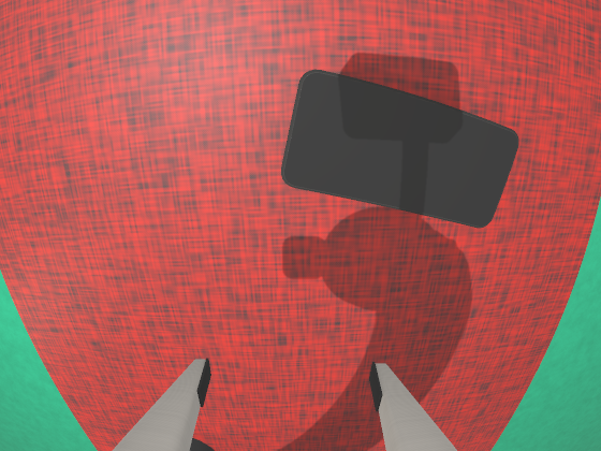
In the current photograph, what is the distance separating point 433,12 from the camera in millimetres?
185

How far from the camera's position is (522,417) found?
1563 mm

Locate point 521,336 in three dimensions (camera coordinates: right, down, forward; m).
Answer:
(0.208, 0.102, 0.290)

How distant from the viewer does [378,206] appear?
235 mm

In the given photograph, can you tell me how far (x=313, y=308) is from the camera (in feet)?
0.876

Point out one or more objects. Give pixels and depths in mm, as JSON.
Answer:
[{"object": "phone", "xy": [396, 149], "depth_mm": 212}]

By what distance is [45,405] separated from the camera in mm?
1465

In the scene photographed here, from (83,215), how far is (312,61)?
0.189 meters

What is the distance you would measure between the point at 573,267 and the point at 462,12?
23.3 centimetres

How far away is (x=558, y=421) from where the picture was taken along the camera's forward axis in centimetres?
163.9

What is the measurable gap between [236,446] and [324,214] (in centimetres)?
28.2

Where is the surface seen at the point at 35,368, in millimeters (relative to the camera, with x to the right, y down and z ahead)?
(-1277, 685, 1344)

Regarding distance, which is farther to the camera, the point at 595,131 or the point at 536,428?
the point at 536,428

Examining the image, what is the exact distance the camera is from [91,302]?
0.862ft

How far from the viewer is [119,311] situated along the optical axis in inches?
10.50

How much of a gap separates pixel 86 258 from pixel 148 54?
0.158m
